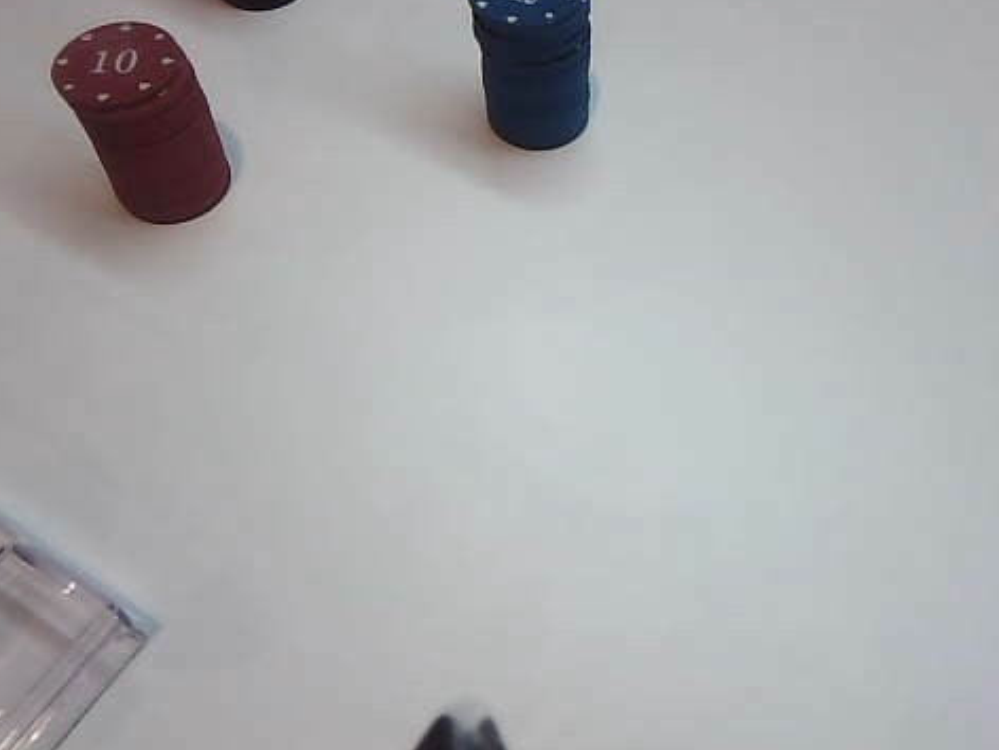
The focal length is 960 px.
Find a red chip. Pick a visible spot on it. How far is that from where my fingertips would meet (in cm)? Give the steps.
Where the fingertips would meet: at (464, 719), depth: about 9.6 cm
Red chip: at (125, 77), depth: about 30.0 cm
Ahead = object depth - fingertip depth = 30.0 - 9.6 = 20.4 cm
Right of the fingertips: about -12.4 cm
Down from the fingertips: about -12.0 cm
Distance = sqrt(ahead^2 + right^2 + down^2) = sqrt(20.4^2 + (-12.4)^2 + (-12.0)^2) = 26.7 cm
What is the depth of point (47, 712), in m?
0.246
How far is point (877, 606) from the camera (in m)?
0.264
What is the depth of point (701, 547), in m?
0.273
